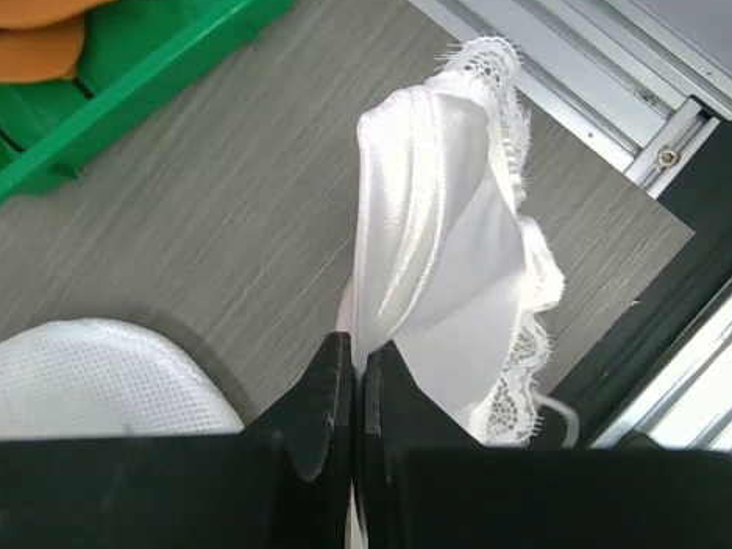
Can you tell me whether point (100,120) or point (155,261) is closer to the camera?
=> point (100,120)
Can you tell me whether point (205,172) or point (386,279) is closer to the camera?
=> point (386,279)
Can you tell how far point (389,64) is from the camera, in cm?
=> 37.7 centimeters
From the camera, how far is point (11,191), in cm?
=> 35.4 centimeters
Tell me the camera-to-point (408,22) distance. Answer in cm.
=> 37.4 centimeters
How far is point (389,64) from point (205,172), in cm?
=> 13.6 centimeters
